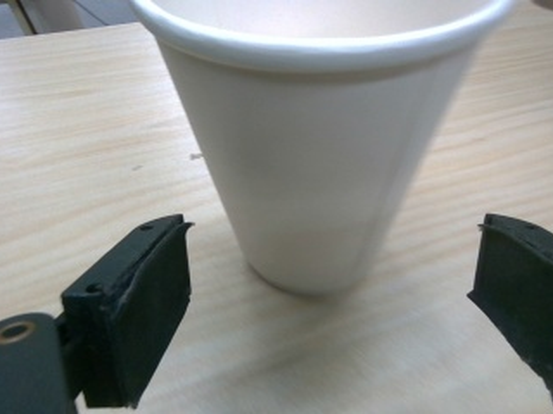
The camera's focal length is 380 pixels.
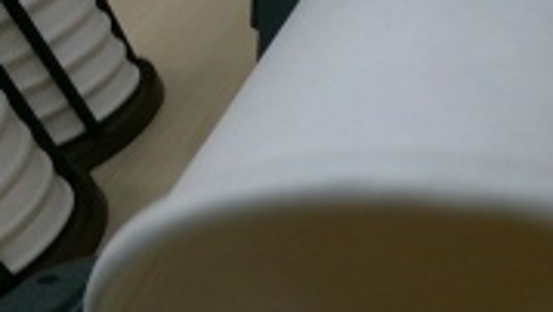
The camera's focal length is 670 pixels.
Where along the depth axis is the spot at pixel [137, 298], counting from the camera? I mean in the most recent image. 72 mm
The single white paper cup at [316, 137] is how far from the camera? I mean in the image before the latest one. 78 mm
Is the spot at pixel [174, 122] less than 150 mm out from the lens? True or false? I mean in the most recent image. false
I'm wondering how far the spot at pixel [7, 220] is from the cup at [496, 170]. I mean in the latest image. 252 mm
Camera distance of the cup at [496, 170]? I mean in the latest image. 43 mm
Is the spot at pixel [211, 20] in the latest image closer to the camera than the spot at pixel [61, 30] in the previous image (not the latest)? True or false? true
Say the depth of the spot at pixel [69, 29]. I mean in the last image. 334 mm
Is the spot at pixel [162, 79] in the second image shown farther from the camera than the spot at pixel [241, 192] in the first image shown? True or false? true
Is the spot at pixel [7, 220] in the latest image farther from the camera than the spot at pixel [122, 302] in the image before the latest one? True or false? true
